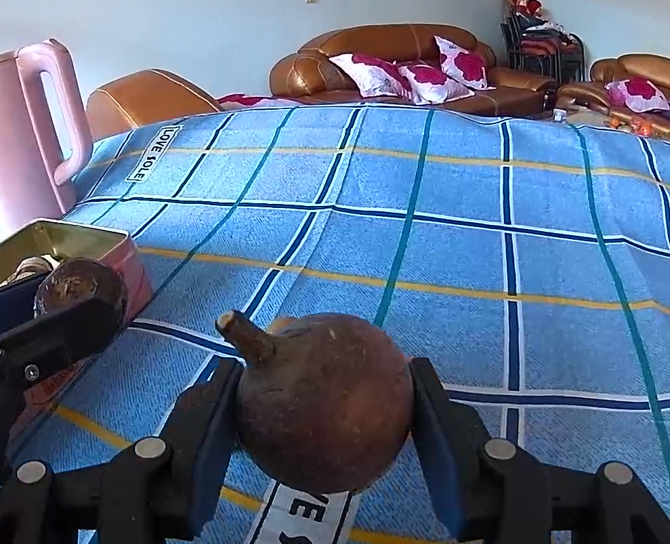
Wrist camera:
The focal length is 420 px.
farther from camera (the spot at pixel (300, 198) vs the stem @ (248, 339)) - The spot at pixel (300, 198).
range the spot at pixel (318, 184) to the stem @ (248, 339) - 28.8 cm.
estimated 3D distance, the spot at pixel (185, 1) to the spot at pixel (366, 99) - 124.4 cm.
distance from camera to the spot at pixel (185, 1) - 193.3 cm.
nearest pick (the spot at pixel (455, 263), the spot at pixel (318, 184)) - The spot at pixel (455, 263).
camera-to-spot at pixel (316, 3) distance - 241.1 cm.
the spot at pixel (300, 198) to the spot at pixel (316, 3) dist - 271.3 cm.
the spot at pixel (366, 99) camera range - 201.4 cm.
